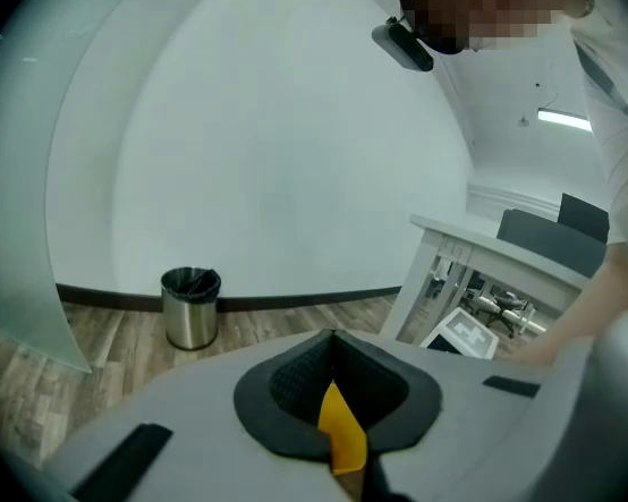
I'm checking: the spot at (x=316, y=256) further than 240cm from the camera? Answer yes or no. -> no
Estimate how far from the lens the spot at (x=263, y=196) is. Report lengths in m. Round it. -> 0.84m
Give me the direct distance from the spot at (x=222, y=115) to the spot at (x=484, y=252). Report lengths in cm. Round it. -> 104cm
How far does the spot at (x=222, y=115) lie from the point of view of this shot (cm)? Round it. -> 60cm
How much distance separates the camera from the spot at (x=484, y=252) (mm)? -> 254mm
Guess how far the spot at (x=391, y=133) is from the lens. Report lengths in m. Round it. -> 1.10m
